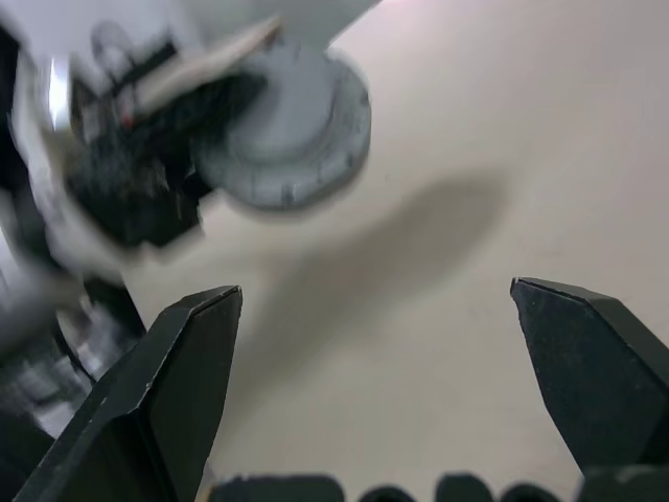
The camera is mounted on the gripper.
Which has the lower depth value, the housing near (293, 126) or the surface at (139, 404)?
The surface at (139, 404).
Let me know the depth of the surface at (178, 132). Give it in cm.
17.0 centimeters.
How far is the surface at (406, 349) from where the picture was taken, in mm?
195 millimeters.
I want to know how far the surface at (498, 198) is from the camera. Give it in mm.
241 millimeters.
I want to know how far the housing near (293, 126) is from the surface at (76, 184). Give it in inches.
3.8 inches.
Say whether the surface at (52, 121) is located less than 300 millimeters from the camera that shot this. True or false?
True.
